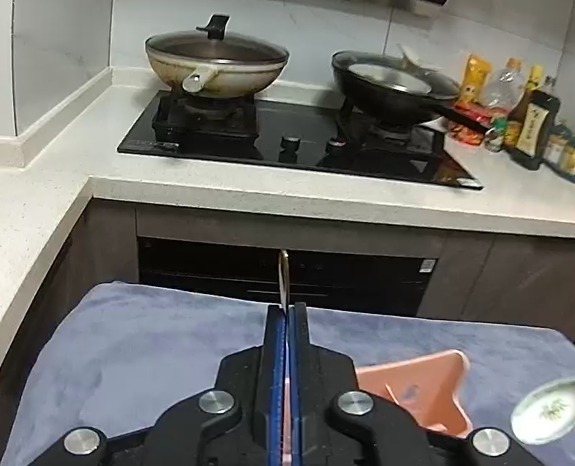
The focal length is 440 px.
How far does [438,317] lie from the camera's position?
3.157 feet

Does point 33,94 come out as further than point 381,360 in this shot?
Yes

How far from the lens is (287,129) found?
100.6cm

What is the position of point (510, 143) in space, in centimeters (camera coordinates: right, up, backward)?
(66.0, 25.7, -115.0)

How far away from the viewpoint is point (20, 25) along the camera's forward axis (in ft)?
1.853

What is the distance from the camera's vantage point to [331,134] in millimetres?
1018

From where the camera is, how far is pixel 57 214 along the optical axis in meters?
0.568

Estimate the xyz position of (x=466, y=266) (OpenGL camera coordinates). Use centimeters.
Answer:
(38.5, -7.6, -88.5)

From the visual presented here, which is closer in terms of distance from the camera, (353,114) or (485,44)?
(353,114)

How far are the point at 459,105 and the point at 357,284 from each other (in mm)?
650

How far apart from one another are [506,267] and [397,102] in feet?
1.469

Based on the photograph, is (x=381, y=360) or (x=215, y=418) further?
(x=381, y=360)

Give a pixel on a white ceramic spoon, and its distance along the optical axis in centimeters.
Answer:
(566,399), 22.3 centimeters

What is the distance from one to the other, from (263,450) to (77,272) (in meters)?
0.707

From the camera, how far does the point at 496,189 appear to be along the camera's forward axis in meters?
0.919

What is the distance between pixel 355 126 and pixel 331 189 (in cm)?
31.9

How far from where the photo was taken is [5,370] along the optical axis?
1.350ft

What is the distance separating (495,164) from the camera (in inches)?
42.39
